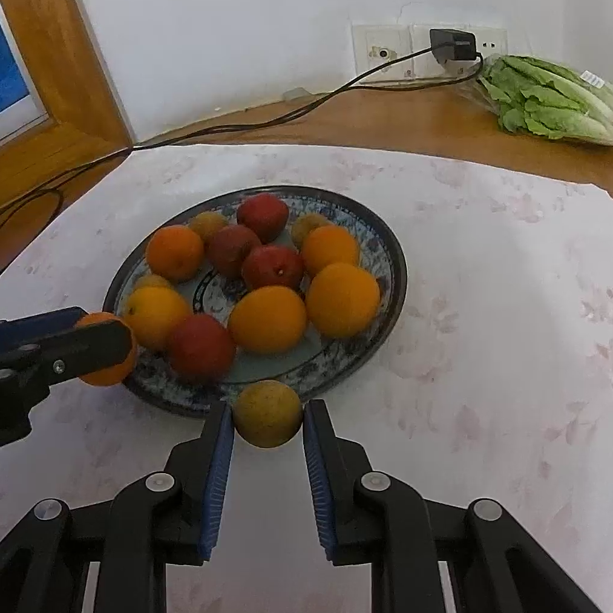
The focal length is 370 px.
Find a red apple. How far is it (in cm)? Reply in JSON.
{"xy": [270, 265], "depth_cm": 18.4}
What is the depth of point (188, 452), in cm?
9.1
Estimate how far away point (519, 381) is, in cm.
14.8
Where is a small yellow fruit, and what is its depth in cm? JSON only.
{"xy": [267, 410], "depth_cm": 11.3}
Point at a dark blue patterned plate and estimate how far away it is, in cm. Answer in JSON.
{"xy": [317, 363], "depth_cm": 17.0}
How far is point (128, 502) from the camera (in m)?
0.069
